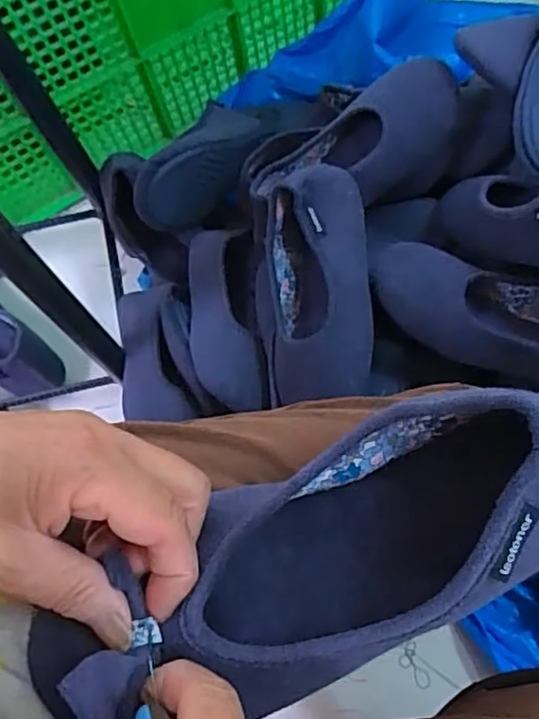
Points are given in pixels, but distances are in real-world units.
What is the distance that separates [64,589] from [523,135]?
0.561 meters

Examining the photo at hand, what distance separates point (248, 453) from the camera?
31.0 centimetres

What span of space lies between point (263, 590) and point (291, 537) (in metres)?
0.026

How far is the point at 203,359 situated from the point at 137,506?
0.457 m

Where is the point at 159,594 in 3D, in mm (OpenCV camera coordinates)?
(-42, 93, 241)

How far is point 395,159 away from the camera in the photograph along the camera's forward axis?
2.175ft

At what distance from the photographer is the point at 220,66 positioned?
1.009 meters

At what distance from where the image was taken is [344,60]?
95.9 cm

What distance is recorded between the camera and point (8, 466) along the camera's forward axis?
219 mm

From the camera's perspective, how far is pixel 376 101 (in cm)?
65.5

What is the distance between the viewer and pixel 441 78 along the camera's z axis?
0.645 m

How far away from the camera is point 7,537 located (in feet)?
0.721

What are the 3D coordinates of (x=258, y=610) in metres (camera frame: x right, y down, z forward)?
(-0.004, 0.109, 0.257)

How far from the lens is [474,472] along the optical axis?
259 millimetres

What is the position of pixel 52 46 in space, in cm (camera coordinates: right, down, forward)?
(-24.9, -36.2, 84.4)

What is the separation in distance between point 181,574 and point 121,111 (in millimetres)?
858
